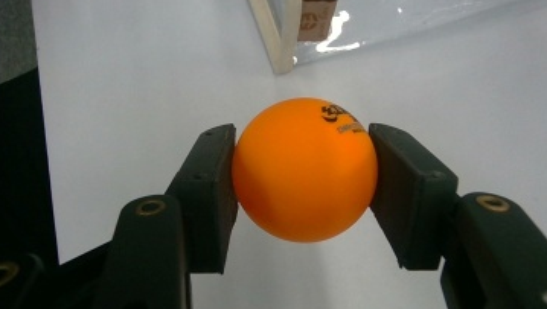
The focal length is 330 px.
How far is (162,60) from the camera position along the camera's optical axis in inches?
8.74

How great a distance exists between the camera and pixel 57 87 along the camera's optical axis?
22.8cm

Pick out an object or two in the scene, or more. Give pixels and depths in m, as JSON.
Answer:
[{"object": "orange ball", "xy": [305, 169], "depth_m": 0.089}]

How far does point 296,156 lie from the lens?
90 millimetres

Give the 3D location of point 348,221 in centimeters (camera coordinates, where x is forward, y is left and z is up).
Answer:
(9.4, -2.1, -1.9)

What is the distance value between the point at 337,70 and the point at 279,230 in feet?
0.46

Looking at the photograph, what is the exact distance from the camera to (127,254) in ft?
0.20

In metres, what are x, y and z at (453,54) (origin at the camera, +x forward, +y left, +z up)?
(0.202, -0.111, 0.062)

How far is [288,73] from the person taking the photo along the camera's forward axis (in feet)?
0.69

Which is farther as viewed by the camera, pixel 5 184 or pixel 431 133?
pixel 5 184

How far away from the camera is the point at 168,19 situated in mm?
227

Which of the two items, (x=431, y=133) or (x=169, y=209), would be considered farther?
(x=431, y=133)

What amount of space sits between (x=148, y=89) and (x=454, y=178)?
19.7cm

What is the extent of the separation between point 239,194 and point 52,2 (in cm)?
23.8

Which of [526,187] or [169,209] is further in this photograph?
[526,187]

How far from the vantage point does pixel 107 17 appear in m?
0.23

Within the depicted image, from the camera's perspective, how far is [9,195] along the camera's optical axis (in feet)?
1.08
